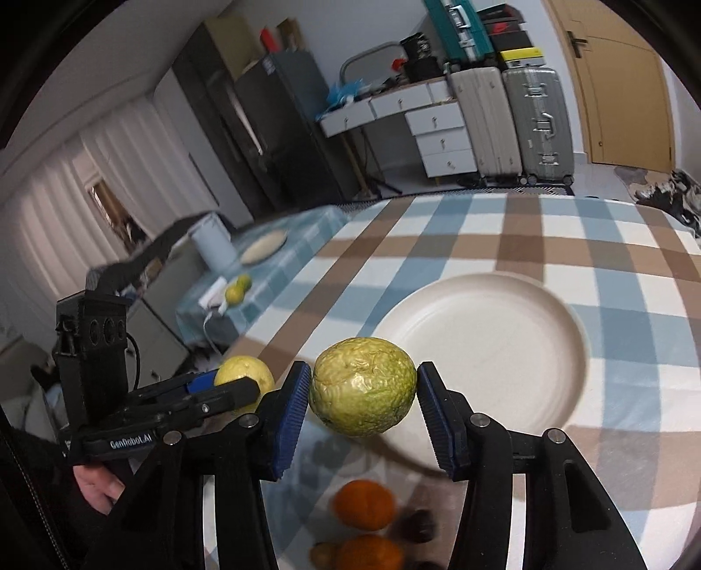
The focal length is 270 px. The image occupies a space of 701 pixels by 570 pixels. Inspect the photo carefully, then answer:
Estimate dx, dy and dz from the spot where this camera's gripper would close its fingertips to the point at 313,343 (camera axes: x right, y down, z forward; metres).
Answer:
(-0.067, 0.017, 0.221)

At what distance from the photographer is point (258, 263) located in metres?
0.924

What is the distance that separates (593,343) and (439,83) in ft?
5.864

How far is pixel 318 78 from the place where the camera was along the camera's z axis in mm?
1743

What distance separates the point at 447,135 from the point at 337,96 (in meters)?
0.978

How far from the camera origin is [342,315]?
1.218ft

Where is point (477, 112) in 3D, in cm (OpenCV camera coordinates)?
(71.0, -118.8, 124.7)

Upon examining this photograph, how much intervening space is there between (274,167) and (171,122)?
1.980m

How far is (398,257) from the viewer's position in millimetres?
425

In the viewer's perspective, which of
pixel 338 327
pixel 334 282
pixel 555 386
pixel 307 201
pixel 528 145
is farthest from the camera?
pixel 307 201

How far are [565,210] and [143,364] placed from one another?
1.648 meters

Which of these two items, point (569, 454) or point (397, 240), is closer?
point (569, 454)

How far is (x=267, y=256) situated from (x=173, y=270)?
2.020ft

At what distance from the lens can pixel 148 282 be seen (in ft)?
3.505

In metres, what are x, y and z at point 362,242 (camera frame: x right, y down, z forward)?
(-0.001, -0.116, 0.507)

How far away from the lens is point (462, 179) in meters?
1.736

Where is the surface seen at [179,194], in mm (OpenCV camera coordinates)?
(-2422, -1441, 2718)

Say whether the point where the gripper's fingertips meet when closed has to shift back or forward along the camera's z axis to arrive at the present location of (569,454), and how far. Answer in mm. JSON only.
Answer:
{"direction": "back", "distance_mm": 79}

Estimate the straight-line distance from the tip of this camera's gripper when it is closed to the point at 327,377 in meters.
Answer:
0.026

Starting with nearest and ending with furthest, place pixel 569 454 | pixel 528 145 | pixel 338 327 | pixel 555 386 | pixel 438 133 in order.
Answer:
pixel 569 454, pixel 555 386, pixel 338 327, pixel 528 145, pixel 438 133

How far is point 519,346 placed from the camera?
0.737 ft

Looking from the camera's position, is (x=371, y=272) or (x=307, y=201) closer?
(x=371, y=272)

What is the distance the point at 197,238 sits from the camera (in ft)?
3.218

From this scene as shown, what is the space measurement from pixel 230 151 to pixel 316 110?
4.043ft

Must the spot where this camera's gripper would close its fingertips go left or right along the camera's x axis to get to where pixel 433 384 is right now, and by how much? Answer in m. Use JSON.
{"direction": "right", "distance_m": 0.026}

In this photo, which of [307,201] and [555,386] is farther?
[307,201]

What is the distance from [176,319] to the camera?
1116 mm
